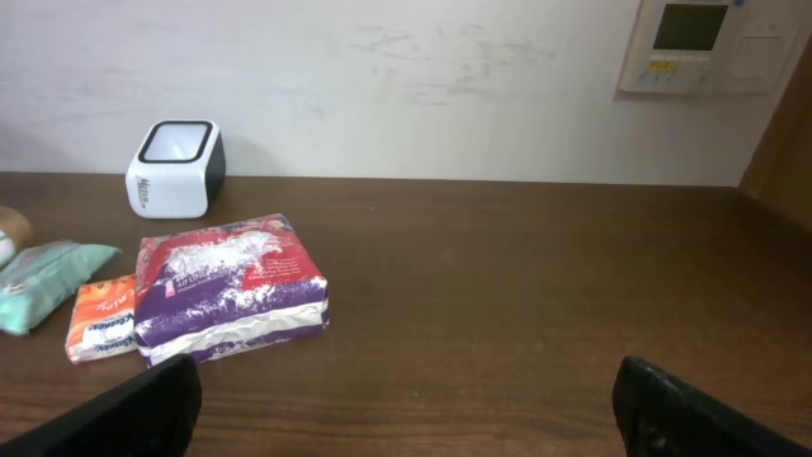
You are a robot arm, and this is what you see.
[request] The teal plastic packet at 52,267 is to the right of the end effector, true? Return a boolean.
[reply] False
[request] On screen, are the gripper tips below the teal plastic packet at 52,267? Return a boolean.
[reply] True.
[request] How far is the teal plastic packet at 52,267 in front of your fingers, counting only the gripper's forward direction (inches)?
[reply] 8.7 inches in the pointing direction.
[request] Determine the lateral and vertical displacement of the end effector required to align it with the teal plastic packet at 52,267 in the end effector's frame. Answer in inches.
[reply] Move the gripper 11.5 inches left and 3.9 inches down.
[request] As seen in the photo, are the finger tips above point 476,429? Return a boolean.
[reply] True.
